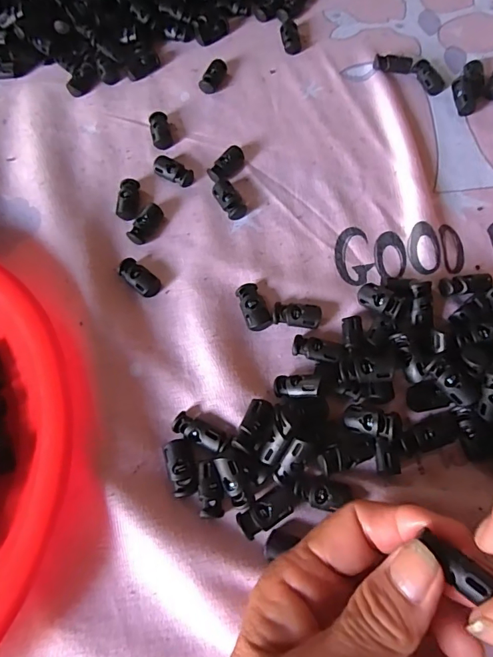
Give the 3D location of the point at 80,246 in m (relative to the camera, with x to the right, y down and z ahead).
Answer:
(-0.104, -0.052, 0.277)

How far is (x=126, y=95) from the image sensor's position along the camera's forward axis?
334 millimetres

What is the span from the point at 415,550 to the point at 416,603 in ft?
0.052

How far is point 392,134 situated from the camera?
30.4 cm

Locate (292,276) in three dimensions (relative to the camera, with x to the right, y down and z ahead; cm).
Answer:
(2.8, -3.2, 26.9)

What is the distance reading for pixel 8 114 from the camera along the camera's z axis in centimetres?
33.2

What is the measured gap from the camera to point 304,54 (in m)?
0.338

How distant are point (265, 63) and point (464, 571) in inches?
13.60

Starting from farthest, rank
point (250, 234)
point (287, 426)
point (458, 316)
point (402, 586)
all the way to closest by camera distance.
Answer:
point (250, 234)
point (458, 316)
point (287, 426)
point (402, 586)

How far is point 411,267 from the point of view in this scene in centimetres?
26.8

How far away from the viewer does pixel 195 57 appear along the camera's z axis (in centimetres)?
34.5

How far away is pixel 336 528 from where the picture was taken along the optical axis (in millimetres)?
185

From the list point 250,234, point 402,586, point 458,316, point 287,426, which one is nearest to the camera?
point 402,586

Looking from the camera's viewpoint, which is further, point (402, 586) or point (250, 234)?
point (250, 234)

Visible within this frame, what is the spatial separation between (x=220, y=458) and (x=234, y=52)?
305 millimetres

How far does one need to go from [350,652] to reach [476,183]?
0.268 m

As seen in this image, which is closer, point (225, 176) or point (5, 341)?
point (5, 341)

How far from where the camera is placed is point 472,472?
226 mm

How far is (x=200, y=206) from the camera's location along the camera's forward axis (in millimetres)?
293

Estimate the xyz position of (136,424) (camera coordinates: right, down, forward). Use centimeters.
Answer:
(-5.8, 5.1, 23.8)

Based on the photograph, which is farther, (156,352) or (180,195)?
(180,195)

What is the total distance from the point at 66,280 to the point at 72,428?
0.091 metres

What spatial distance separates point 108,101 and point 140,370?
0.219m
